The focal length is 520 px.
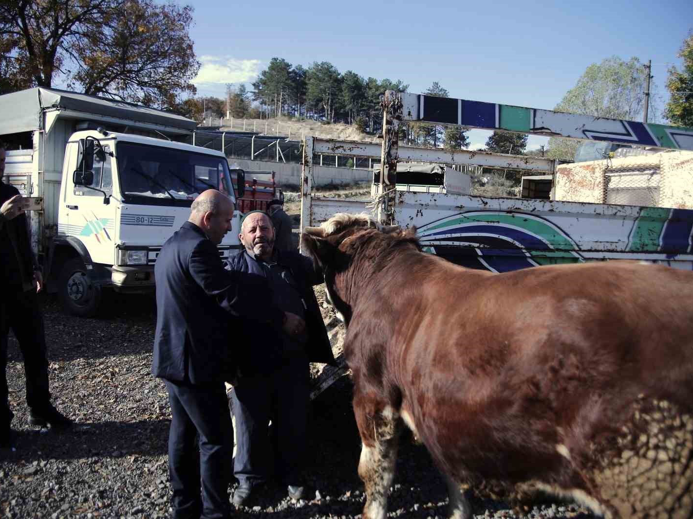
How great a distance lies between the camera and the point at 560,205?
15.3 ft

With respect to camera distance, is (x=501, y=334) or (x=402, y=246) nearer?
(x=501, y=334)

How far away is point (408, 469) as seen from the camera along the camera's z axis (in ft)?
12.3

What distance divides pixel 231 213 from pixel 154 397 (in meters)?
2.89

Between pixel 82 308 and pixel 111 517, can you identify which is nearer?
pixel 111 517

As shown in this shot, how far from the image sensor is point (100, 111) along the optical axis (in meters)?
8.34

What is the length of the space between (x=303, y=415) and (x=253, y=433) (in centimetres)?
34

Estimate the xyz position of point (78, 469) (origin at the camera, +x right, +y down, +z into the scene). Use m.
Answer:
(-1.92, 1.50, 3.73)

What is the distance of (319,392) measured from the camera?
3.76 metres

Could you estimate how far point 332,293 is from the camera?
11.9 feet

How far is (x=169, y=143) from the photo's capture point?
25.7 ft

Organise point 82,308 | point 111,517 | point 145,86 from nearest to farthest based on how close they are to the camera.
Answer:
1. point 111,517
2. point 82,308
3. point 145,86

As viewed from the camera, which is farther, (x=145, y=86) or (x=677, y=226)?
(x=145, y=86)

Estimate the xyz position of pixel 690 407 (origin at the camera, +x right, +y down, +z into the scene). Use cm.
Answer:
(116, 50, 177)

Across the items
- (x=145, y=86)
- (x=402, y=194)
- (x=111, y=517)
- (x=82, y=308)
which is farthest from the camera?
(x=145, y=86)

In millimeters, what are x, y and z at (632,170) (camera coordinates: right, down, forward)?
(6928, -2157, 12661)

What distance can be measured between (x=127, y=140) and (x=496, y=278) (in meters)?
6.57

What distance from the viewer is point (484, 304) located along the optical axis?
2.25m

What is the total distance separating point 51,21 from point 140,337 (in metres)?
15.9

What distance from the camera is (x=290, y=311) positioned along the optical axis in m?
3.39

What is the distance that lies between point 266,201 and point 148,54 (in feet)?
24.6

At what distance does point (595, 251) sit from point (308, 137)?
2864mm

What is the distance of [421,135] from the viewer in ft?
160
